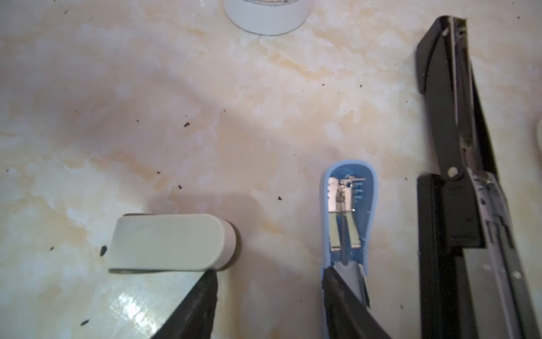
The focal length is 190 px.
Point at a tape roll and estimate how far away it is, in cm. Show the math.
Position in the image: (262, 17)
Edge pixels: (228, 17), (306, 17)
Apparent size = 306 - 228 = 78 px
Physical size: about 7.6 cm
Distance from the camera = focal length * physical size / apparent size = 190 * 7.6 / 78 = 18.5 cm
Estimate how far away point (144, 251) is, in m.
0.09
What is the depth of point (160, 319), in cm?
10.5
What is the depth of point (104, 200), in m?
0.12
